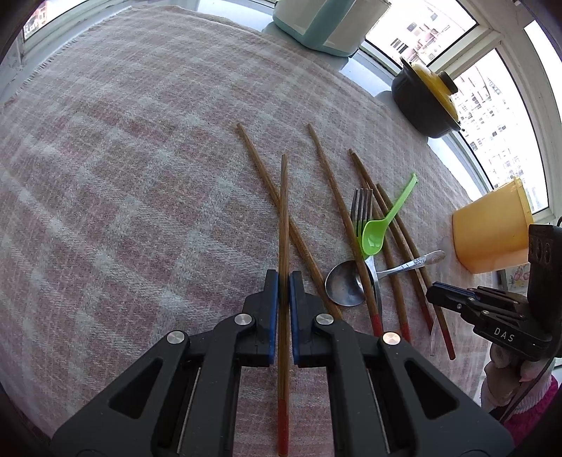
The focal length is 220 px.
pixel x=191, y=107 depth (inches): 5.7
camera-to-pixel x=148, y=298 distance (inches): 3.9
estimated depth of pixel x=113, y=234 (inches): 3.9
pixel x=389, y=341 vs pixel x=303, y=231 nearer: pixel x=389, y=341
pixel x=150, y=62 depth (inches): 5.5
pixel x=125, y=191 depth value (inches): 4.3
